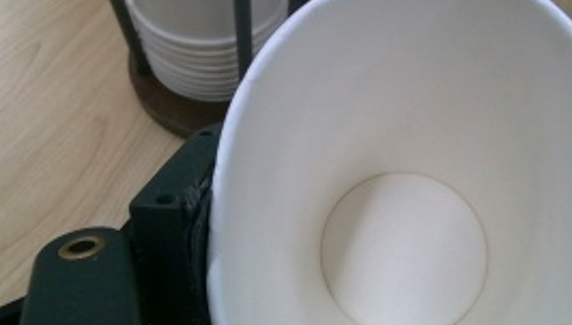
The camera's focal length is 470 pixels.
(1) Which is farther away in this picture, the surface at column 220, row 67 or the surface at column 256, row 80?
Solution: surface at column 220, row 67
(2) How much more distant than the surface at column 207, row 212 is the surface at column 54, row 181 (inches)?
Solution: 6.6
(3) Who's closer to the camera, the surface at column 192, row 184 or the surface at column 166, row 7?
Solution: surface at column 192, row 184
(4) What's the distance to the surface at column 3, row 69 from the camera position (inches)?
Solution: 10.9
